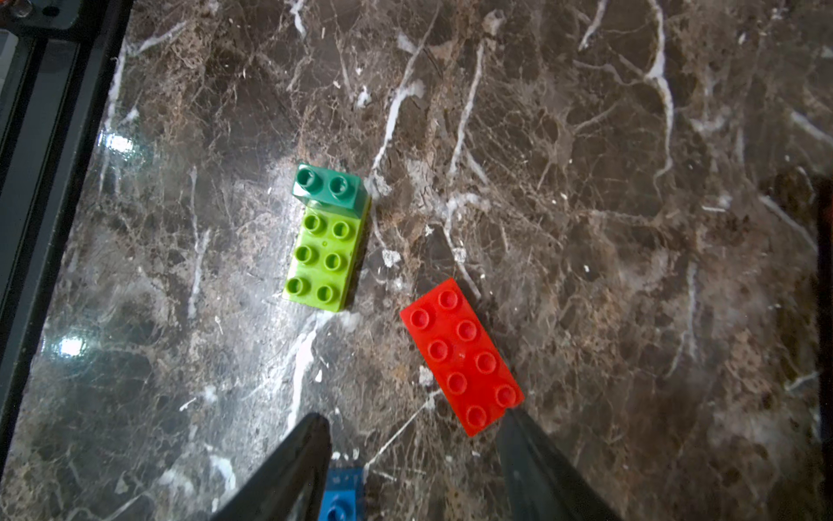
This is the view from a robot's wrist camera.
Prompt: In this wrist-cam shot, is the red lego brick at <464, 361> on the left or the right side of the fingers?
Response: Right

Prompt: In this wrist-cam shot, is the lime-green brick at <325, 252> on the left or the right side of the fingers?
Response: Left

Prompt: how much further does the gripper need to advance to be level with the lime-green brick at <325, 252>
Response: 8.0 centimeters

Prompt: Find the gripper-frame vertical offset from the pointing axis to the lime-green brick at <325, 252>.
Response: Up by 2.0 centimeters

